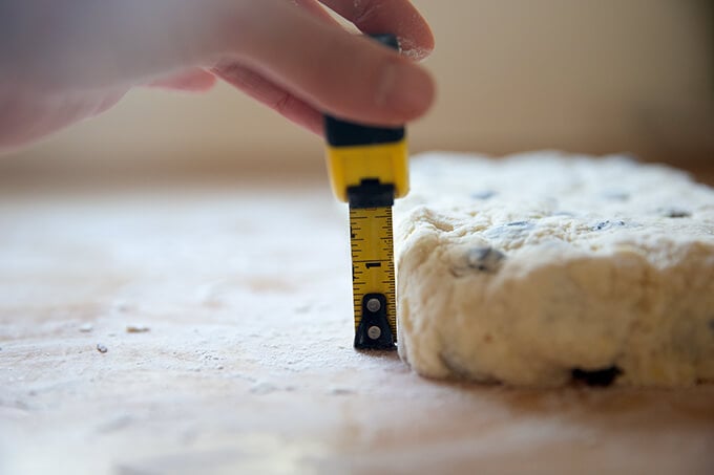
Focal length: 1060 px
From the viewpoint of this photo, the surface at x=478, y=327 is 12 inches away.
The segment joining the extended measuring tape near x=369, y=214 and the surface at x=439, y=331 has a length of 2 inches.
The extended measuring tape appears at a camera distance of 13 inches.
The distance separating the surface at x=559, y=387 and the surface at x=93, y=34 is roughly 6 inches.
In this image, the depth of the surface at x=93, y=34 is roughly 11 inches.
